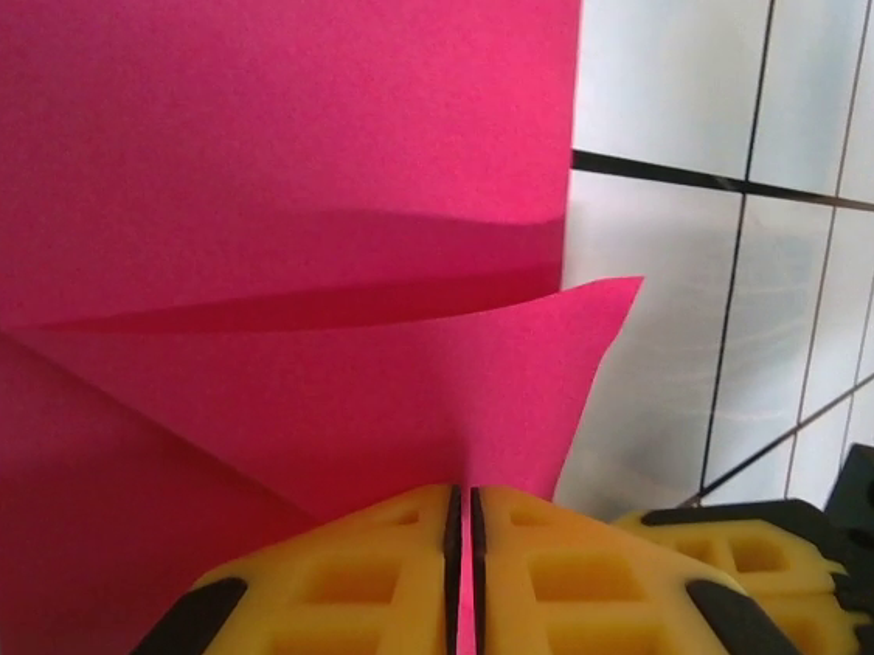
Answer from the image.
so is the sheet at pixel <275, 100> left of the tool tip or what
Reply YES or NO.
YES
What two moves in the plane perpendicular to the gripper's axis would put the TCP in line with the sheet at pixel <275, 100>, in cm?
left: 2.4, up: 6.0
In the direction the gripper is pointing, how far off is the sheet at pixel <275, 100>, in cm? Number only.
0.9
